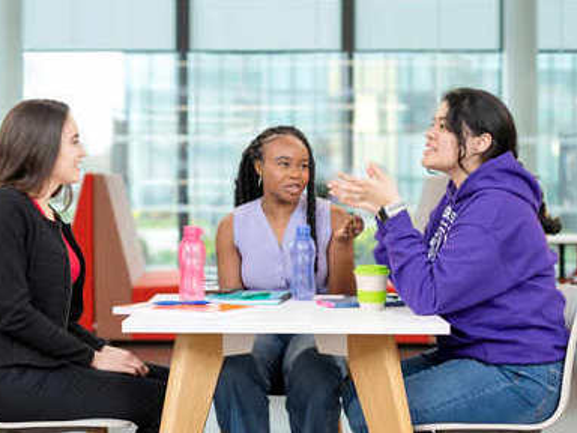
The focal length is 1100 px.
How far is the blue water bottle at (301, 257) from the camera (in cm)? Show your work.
Endpoints: (302, 223), (302, 300)
Actual size ≈ 20.6 cm
Apparent size = 300 - 223 = 77 px
Depth = focal length × actual size / apparent size = 1100 × 20.6 / 77 = 294.3 cm
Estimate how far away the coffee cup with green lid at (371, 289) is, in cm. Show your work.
Endpoints: (371, 264), (371, 307)
Actual size ≈ 10.3 cm
Apparent size = 307 - 264 = 43 px
Depth = focal length × actual size / apparent size = 1100 × 10.3 / 43 = 263.5 cm
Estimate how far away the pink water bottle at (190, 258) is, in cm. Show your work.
Endpoints: (192, 224), (192, 301)
Actual size ≈ 19.5 cm
Apparent size = 301 - 224 = 77 px
Depth = focal length × actual size / apparent size = 1100 × 19.5 / 77 = 278.6 cm
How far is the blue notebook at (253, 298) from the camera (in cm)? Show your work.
Endpoints: (205, 297), (290, 297)
Actual size ≈ 22.2 cm
Apparent size = 290 - 205 = 85 px
Depth = focal length × actual size / apparent size = 1100 × 22.2 / 85 = 287.3 cm
